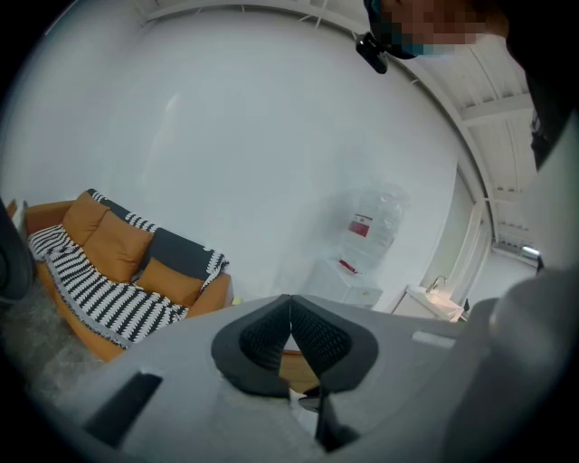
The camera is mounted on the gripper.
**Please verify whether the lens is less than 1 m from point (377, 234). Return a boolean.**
true

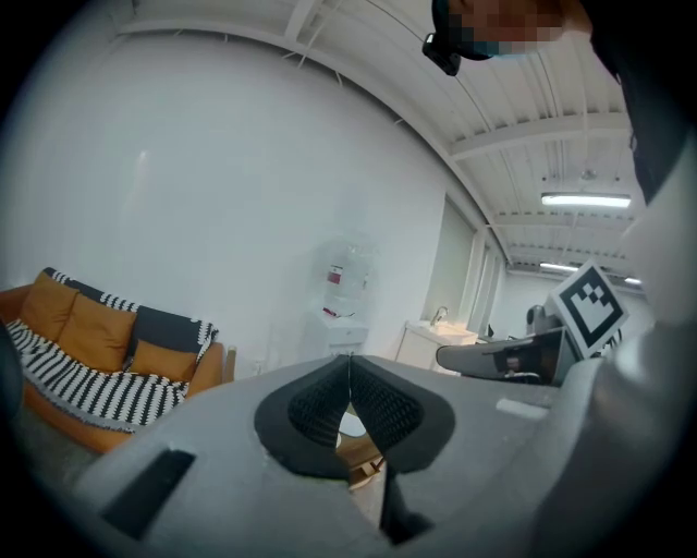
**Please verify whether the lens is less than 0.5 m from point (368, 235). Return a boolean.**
false

